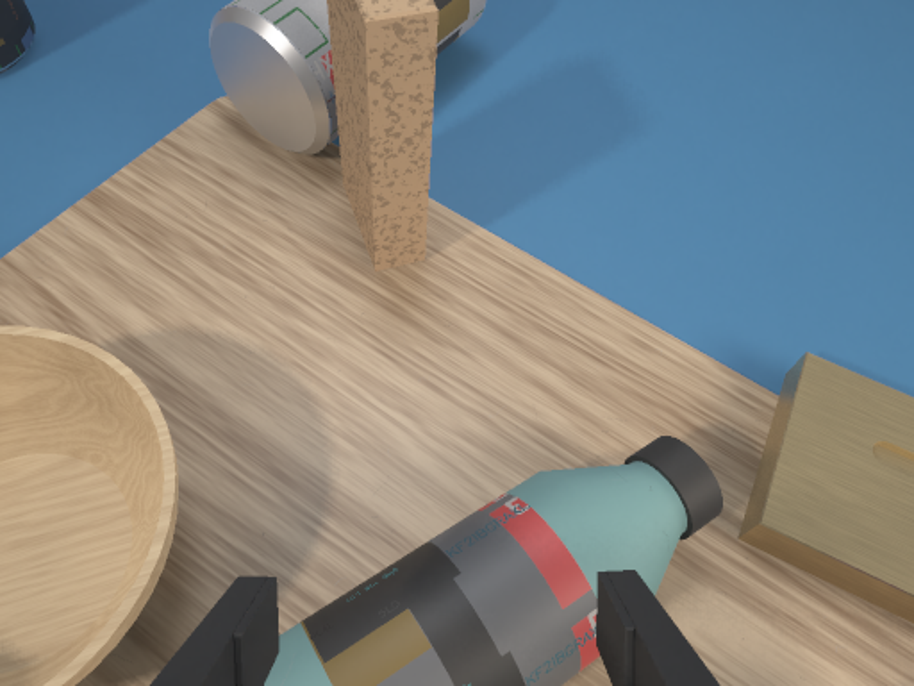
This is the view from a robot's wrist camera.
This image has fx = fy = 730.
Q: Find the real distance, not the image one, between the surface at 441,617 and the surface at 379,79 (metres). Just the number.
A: 0.15
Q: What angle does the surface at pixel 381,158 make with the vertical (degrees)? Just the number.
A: 1
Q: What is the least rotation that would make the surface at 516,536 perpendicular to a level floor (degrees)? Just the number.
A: 68
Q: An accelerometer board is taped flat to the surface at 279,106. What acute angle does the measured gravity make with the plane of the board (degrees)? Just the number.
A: 0
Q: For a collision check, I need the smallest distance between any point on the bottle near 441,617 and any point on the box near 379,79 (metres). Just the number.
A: 0.11
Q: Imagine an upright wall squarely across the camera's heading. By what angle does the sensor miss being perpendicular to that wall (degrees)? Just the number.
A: 32
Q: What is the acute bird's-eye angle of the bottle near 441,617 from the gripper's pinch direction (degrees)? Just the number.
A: 33
